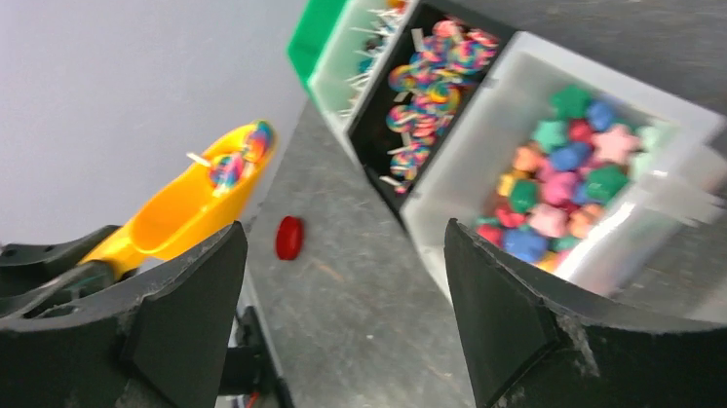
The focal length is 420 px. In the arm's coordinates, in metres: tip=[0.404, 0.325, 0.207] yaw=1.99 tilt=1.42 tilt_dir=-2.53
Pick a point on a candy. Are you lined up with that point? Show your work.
Candy: pixel (616, 142)
Going straight down, the gripper lands at: (600, 291)
Offset right in the image ≈ 0.042 m
Offset up in the image ≈ 0.073 m
Image right, in the arm's axes = (cos(yaw), sin(yaw)) = (cos(1.99), sin(1.99)) = (-0.407, 0.913)
Image up, in the arm's axes = (-sin(yaw), cos(yaw)) = (-0.913, -0.407)
Move = offset right · image right + offset up · image up = 0.042 · (-0.407, 0.913) + 0.073 · (-0.913, -0.407) = (-0.084, 0.009) m
Target = tip + move = (0.404, 0.325) + (-0.084, 0.009) = (0.320, 0.334) m
Distance to move = √((-0.084)² + 0.009²) = 0.084 m
Lined up (within 0.02 m)? 0.084 ≥ 0.02, so no
